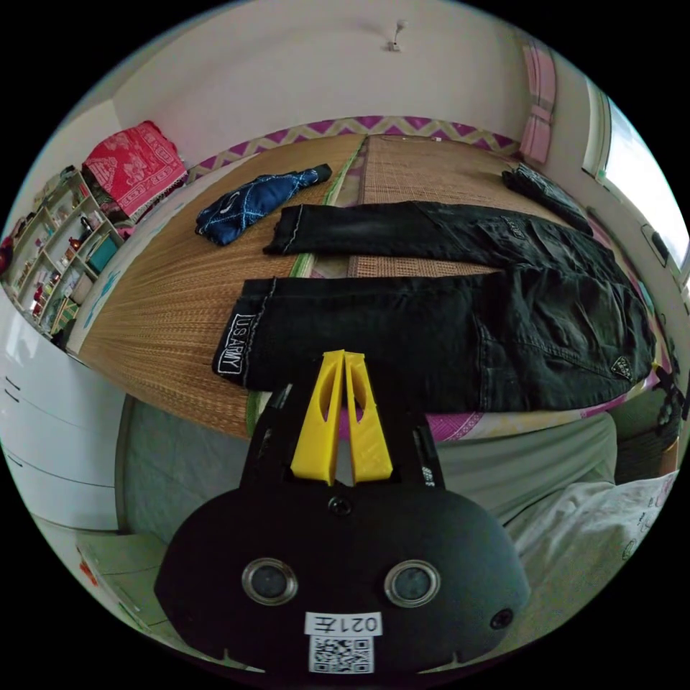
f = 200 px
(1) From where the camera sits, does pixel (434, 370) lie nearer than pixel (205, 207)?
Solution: Yes
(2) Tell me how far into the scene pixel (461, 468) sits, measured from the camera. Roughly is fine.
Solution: 40 cm
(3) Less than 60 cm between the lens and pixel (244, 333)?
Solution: Yes
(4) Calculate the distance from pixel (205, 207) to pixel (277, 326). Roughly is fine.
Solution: 107 cm
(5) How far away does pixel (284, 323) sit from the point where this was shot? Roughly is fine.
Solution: 30 cm
